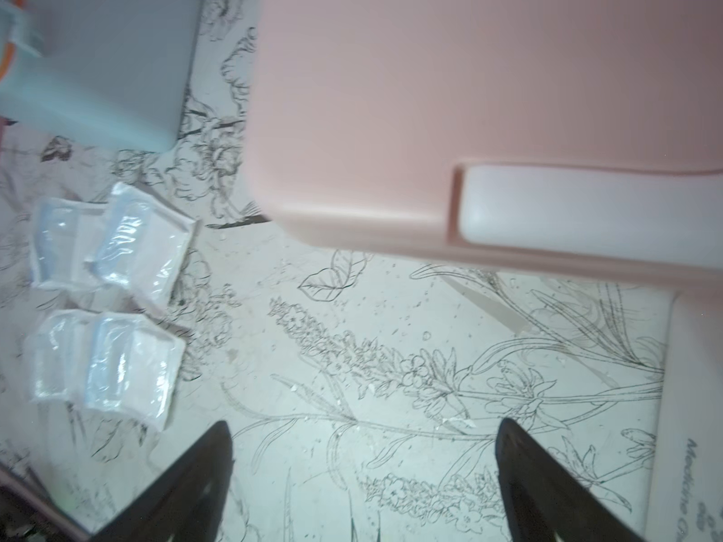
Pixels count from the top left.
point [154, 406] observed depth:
11.9 inches.
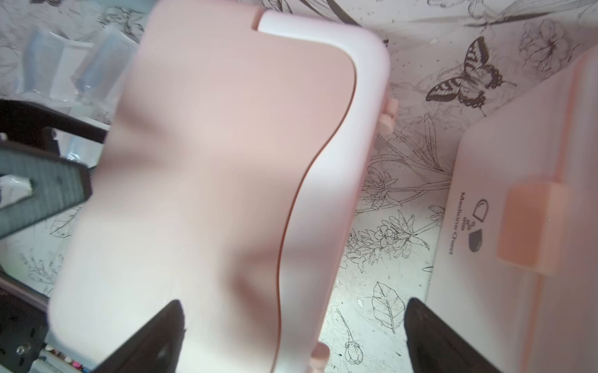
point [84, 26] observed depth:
13.2 inches.
